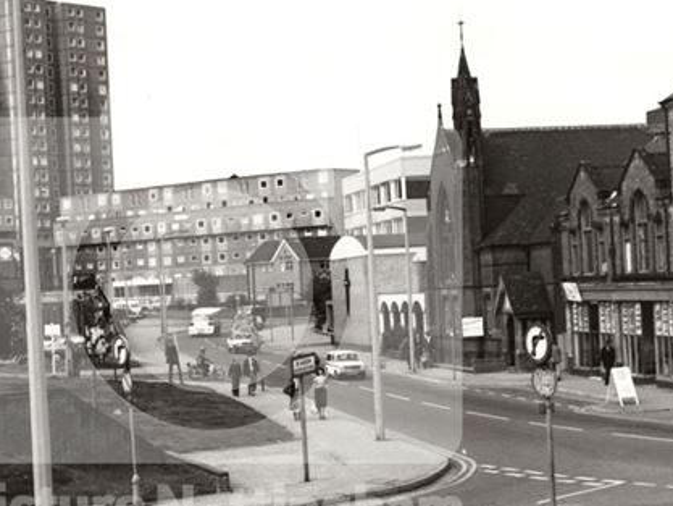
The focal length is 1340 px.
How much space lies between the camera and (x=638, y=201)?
5826cm

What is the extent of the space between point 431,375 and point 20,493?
35.9 m

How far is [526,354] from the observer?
69.4m

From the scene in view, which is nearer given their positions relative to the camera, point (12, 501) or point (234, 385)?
point (12, 501)

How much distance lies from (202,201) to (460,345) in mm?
37193

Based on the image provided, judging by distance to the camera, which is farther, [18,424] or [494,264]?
[494,264]

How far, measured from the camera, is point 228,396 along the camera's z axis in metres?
41.6

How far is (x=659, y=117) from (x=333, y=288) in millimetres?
16137

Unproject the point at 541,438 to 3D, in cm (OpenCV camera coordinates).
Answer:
(620, 566, 4137)

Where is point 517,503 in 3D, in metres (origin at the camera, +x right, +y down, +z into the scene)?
(3.87, 5.39, 29.18)

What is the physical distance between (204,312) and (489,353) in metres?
43.5

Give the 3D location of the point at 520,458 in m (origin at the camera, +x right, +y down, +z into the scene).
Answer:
(4.98, 5.59, 36.96)

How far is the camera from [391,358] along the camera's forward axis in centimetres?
6910

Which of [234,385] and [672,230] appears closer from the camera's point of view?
[234,385]

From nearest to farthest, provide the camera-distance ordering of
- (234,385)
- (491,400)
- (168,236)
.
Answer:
(168,236) → (234,385) → (491,400)

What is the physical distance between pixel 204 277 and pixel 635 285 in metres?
33.4

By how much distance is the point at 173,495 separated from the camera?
99.5 feet

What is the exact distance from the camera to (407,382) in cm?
5942

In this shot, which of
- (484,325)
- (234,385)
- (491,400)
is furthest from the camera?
(484,325)

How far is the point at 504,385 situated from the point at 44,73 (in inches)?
1318

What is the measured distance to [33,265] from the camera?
15.4 m

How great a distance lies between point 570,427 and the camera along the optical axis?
4388 cm

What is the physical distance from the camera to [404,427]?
4391 cm
